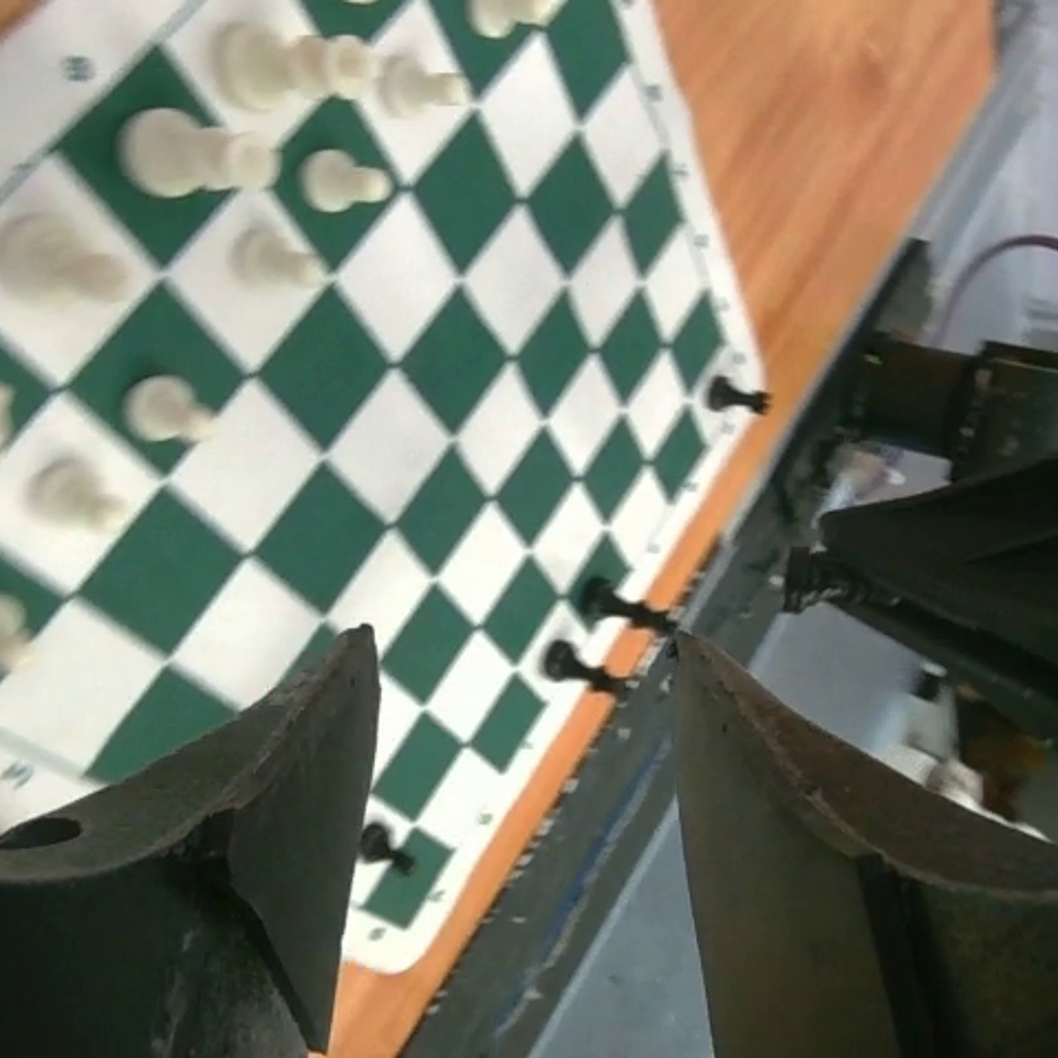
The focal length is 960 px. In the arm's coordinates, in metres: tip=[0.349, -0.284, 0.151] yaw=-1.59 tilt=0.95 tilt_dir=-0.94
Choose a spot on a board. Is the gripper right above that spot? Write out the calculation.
Board: pixel (459, 457)
Spot straight below the gripper: (104, 465)
Gap right in the image ≈ 0.126 m
Gap up in the image ≈ -0.026 m
Image right, in the arm's axes = (cos(yaw), sin(yaw)) = (cos(-1.59), sin(-1.59)) = (-0.019, -1.000)
Image up, in the arm's axes = (-sin(yaw), cos(yaw)) = (1.000, -0.019)
Move = gap right · image right + gap up · image up = 0.126 · (-0.019, -1.000) + (-0.026) · (1.000, -0.019) = (-0.028, -0.126) m
Goal = tip + move = (0.349, -0.284) + (-0.028, -0.126) = (0.321, -0.410) m
Distance to move = √((-0.028)² + (-0.126)²) = 0.129 m
Lined up (within 0.02 m)? 0.129 ≥ 0.02, so no
